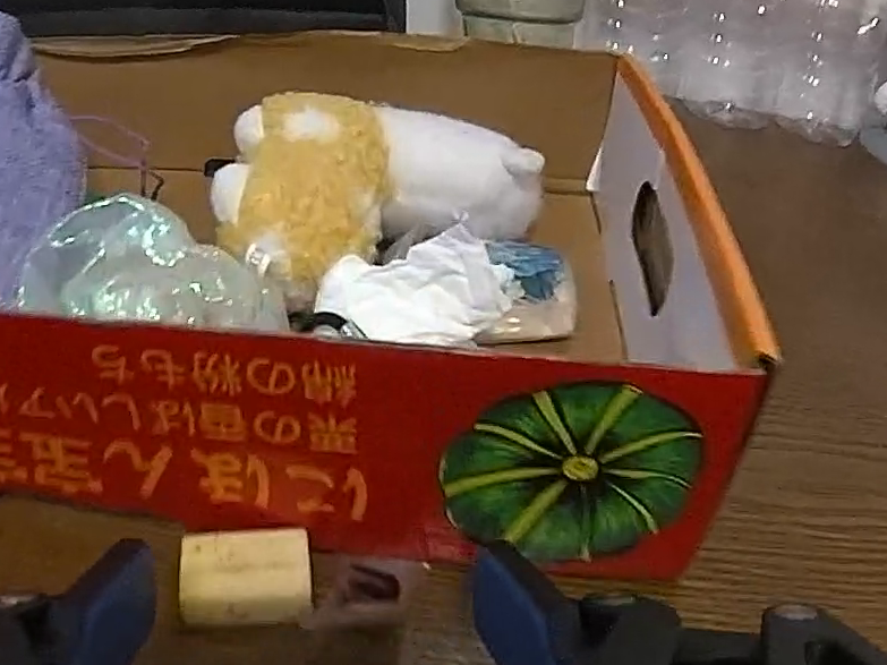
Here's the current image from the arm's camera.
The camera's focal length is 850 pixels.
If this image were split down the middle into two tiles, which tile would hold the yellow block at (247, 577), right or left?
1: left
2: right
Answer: 1: left
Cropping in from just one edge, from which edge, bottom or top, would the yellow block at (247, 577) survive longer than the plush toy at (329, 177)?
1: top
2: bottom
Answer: 1: top
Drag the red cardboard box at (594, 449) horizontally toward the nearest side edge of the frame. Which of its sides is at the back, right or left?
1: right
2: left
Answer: 2: left
